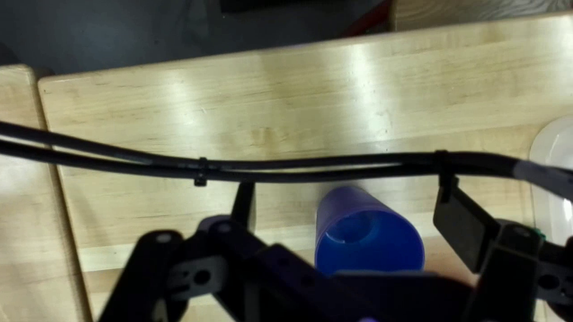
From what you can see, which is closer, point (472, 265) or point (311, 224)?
point (472, 265)

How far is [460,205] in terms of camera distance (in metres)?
0.138

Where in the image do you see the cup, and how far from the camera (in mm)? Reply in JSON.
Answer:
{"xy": [376, 250], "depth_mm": 317}

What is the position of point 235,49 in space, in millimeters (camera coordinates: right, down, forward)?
(-179, -389, 1149)

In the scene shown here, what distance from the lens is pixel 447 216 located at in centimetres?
14.8

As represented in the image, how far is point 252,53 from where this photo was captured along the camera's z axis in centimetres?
31.4

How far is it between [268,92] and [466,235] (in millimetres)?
229

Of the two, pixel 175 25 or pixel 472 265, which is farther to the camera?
pixel 175 25

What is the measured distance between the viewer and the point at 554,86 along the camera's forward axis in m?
0.314

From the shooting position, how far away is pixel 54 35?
1165mm

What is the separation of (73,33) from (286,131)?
120.0 cm

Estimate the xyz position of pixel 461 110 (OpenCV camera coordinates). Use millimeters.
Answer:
(170, -49, 320)

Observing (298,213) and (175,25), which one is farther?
(175,25)

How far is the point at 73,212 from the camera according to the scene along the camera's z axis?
1.127ft

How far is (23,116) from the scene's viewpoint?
0.327 metres

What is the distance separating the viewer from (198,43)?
1150mm

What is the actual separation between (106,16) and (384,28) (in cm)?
96.9

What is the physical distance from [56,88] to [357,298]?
359mm
